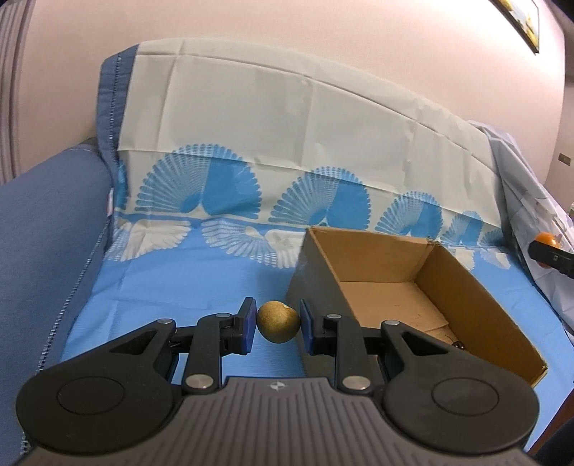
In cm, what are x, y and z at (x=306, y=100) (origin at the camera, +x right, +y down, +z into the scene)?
(6.0, -31.2, 53.6)

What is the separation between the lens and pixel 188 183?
0.528 meters

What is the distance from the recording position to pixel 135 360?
0.064 m

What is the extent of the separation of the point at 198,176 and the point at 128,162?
0.509ft

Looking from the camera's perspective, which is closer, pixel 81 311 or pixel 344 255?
pixel 81 311

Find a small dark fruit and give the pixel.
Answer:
[458,344]

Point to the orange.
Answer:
[547,238]

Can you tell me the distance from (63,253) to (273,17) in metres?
0.733

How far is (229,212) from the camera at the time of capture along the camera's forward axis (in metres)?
0.579

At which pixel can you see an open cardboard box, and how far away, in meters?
(402,301), 0.445 meters

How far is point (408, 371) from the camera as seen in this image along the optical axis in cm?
6.1

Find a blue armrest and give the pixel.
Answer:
(47,229)

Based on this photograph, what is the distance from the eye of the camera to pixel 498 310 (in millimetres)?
306

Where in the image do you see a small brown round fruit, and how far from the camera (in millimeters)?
[278, 322], 139 millimeters

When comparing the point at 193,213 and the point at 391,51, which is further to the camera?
the point at 391,51

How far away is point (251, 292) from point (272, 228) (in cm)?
21.5

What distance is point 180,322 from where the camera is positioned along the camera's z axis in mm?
346

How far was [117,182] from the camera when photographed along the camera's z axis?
469mm

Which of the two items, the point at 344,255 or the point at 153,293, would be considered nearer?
the point at 153,293

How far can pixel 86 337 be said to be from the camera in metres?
0.273

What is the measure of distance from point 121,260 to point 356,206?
1.809 ft

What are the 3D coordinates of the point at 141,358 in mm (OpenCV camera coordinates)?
(-40, 35, 66)
